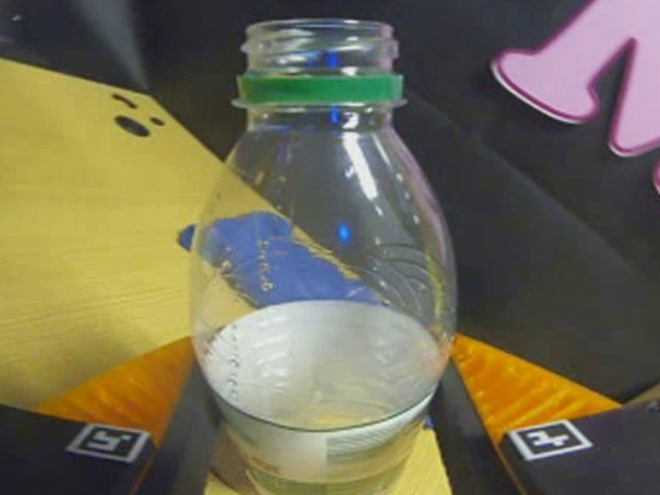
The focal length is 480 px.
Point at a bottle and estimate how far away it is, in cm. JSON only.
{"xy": [323, 262], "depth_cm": 9.3}
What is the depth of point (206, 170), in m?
0.610
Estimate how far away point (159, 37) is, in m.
0.684
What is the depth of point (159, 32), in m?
0.681
